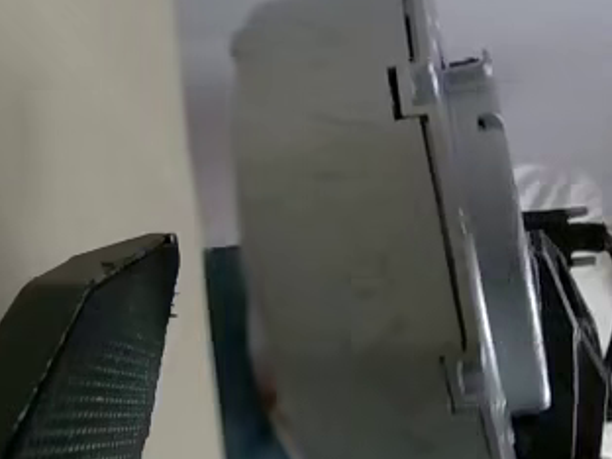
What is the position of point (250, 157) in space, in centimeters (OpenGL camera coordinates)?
(-0.7, 0.9, -9.6)

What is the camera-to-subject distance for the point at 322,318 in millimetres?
94

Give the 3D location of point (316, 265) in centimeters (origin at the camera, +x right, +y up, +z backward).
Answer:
(0.1, -0.4, -9.4)

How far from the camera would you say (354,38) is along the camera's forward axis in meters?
0.10

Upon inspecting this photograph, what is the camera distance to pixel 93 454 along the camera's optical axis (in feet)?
0.25

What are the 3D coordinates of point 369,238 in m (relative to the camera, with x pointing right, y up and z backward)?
(0.008, -0.001, -0.092)

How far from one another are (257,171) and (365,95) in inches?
0.64

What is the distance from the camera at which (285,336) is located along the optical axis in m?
0.10

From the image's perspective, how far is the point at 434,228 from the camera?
3.58 inches

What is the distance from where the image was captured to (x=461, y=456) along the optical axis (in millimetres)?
101

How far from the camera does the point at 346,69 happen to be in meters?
0.10

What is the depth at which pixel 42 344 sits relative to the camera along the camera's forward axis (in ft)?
0.23

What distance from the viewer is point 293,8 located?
10.8cm
